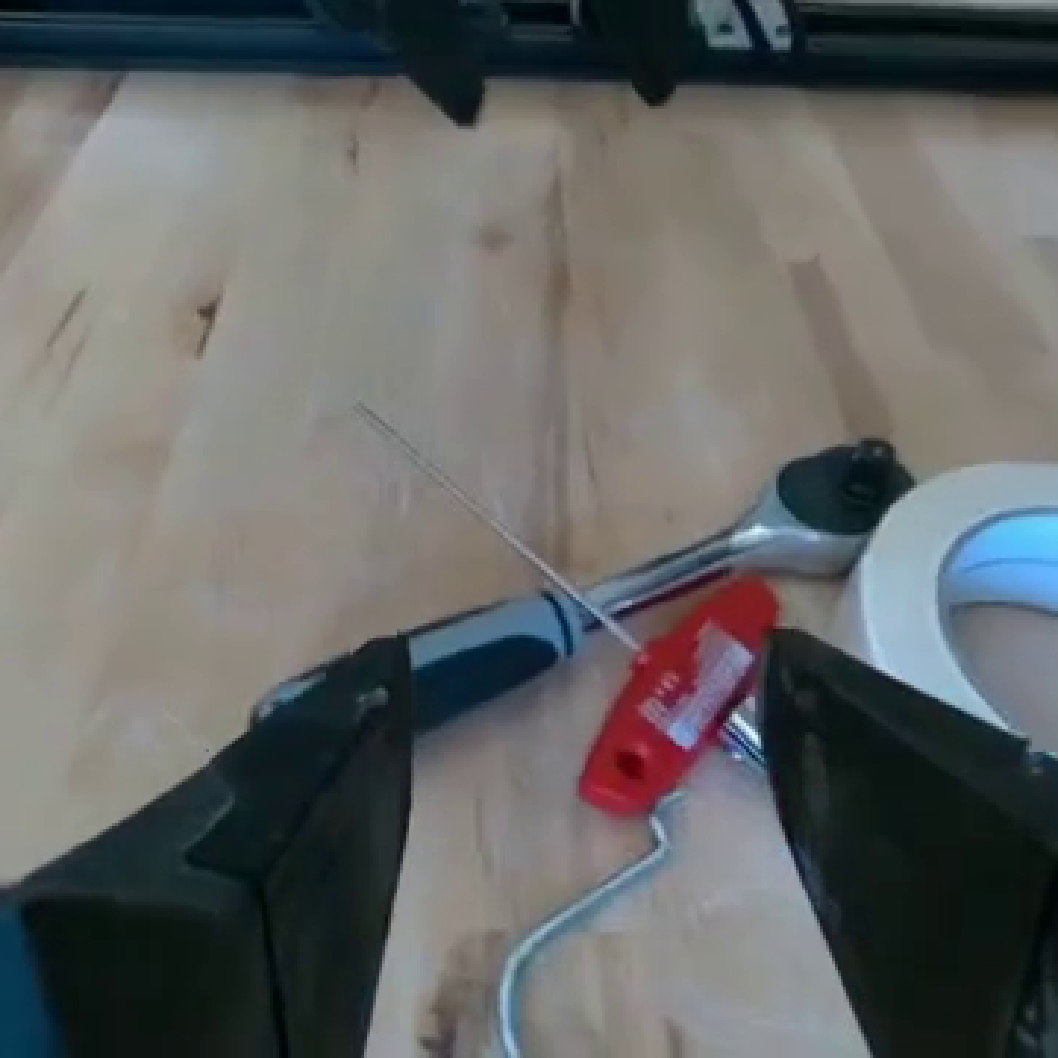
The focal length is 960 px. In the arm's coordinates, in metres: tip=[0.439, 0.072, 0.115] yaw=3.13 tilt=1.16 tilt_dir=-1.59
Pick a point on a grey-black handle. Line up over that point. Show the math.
Grey-black handle: at (468, 653)
Going straight down, the gripper lands at: (528, 1037)
Error right in the image ≈ -0.014 m
Error up in the image ≈ 0.077 m
Image right, in the arm's axes = (cos(yaw), sin(yaw)) = (cos(3.13), sin(3.13)) = (-1.000, 0.012)
Image up, in the arm's axes = (-sin(yaw), cos(yaw)) = (-0.012, -1.000)
Move = error right × image right + error up × image up = -0.014 × (-1.000, 0.012) + 0.077 × (-0.012, -1.000) = (0.013, -0.077) m
Target = tip + move = (0.439, 0.072) + (0.013, -0.077) = (0.452, -0.005) m
Length of the move = √(0.013² + (-0.077)²) = 0.078 m
Already lined up (within 0.02 m)? 0.078 ≥ 0.02, so no
